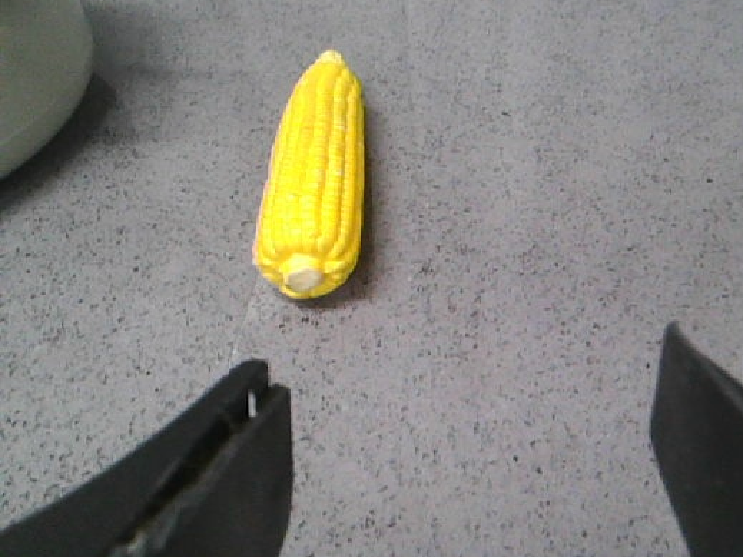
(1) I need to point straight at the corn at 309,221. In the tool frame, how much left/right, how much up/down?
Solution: left 69 mm, down 43 mm
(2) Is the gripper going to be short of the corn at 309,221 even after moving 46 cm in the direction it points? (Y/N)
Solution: N
